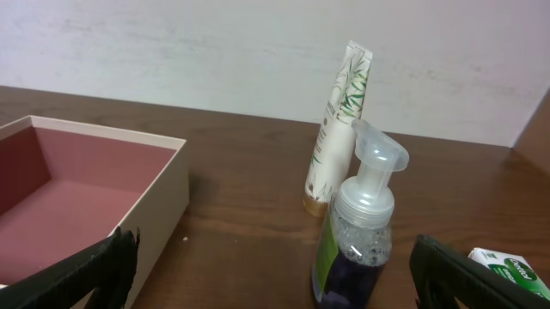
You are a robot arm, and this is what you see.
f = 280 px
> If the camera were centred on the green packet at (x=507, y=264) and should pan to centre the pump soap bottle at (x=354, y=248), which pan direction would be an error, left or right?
right
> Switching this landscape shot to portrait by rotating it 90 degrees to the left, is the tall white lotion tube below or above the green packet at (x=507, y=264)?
below
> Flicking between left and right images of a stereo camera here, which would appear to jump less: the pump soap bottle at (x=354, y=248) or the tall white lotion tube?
the tall white lotion tube
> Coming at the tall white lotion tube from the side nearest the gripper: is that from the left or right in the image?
left
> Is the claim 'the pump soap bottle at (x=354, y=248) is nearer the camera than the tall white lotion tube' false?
no
